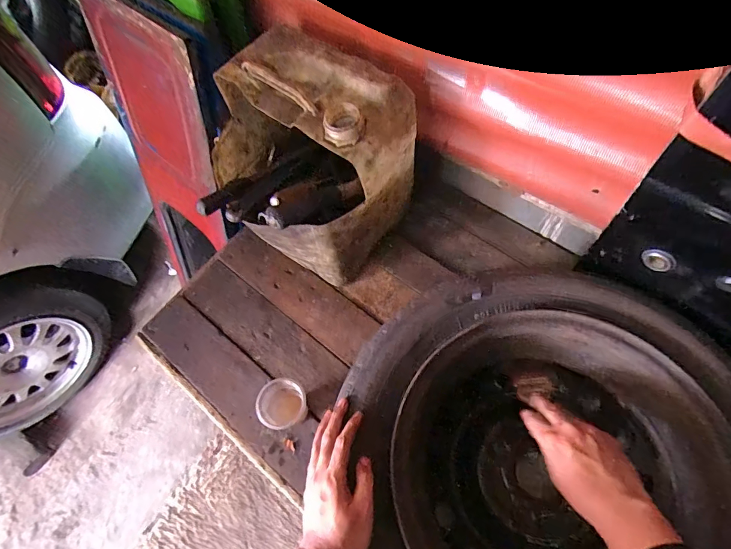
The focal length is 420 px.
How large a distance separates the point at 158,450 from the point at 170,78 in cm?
114.8

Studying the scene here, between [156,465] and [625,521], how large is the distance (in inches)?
52.58

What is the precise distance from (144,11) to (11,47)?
49.2 cm

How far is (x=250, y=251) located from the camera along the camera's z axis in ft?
2.797

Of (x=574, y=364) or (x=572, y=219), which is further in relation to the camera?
(x=572, y=219)

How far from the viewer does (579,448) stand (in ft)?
1.427

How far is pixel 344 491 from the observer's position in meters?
0.461

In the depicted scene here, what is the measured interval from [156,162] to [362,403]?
2.581 feet

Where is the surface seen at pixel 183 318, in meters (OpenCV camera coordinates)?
(-0.334, 0.081, 0.778)

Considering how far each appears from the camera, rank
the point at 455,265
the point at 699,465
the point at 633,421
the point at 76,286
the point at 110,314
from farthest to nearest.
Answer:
the point at 110,314 → the point at 76,286 → the point at 455,265 → the point at 633,421 → the point at 699,465

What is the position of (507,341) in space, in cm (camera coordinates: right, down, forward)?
(19.4, 9.2, 57.8)

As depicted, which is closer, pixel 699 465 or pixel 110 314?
pixel 699 465

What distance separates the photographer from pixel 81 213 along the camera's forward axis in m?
1.215

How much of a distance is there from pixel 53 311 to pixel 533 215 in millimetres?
1330

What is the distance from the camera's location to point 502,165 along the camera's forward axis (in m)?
0.682

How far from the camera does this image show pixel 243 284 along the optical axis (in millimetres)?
813

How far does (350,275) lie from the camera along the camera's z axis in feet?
2.522

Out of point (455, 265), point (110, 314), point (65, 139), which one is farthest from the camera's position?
point (110, 314)

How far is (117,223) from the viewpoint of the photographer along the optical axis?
1.356m

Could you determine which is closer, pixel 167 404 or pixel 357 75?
pixel 357 75

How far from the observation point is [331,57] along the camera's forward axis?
64.1 centimetres

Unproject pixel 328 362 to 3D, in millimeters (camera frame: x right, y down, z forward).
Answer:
(-64, 149, 721)

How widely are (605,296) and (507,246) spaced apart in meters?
0.264
